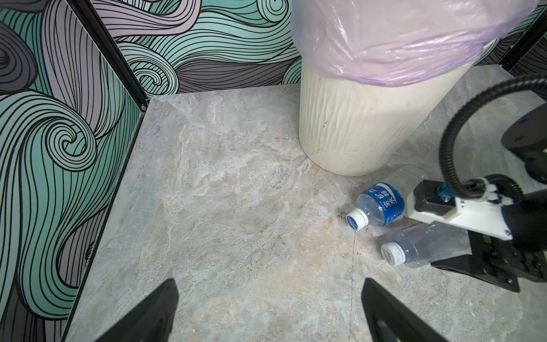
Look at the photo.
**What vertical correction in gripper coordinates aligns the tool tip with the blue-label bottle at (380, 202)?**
It's 3.7 inches down.

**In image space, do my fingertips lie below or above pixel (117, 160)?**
In the image, the fingertips are below pixel (117, 160).

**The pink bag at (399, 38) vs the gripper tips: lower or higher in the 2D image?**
In the 2D image, the pink bag at (399, 38) appears higher than the gripper tips.

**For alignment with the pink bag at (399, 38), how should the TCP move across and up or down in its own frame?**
It's 5.3 inches right and 4.6 inches up.

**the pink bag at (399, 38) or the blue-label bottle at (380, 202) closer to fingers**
The pink bag, it's closer.

